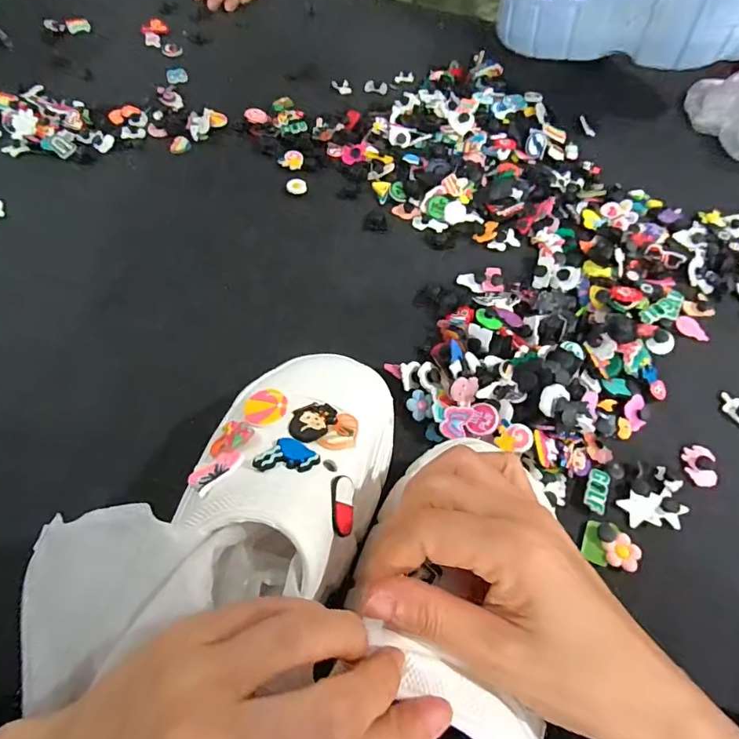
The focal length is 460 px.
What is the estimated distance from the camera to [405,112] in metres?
0.530

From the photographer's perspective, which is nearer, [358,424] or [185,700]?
[185,700]

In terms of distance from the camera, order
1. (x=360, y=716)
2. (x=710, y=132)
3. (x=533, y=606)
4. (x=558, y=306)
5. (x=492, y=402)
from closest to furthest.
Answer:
(x=360, y=716), (x=533, y=606), (x=492, y=402), (x=558, y=306), (x=710, y=132)

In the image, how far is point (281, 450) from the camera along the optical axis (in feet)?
0.795

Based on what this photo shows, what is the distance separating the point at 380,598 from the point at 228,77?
24.21 inches

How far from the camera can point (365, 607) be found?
188mm

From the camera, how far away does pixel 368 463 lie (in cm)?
26.7

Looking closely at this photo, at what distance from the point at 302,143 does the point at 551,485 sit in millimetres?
429

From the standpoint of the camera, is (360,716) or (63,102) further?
(63,102)

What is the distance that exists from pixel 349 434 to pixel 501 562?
107 millimetres

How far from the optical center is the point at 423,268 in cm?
44.3

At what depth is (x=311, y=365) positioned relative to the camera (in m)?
0.293

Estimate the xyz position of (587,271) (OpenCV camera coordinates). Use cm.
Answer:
(20.1, -9.2, 43.7)

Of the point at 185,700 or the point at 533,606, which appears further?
the point at 533,606

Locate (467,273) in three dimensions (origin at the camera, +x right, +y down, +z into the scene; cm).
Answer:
(9.1, -9.2, 43.6)

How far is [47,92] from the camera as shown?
1.680ft

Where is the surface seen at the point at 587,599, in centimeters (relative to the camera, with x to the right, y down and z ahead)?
(8.3, 8.8, 18.4)

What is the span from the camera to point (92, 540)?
203 mm

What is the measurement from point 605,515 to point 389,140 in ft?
1.395

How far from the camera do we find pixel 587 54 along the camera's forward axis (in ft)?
1.635

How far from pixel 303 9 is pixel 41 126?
41.9 centimetres

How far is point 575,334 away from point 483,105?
12.54 inches

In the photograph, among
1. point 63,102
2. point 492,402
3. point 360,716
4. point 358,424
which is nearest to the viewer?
point 360,716
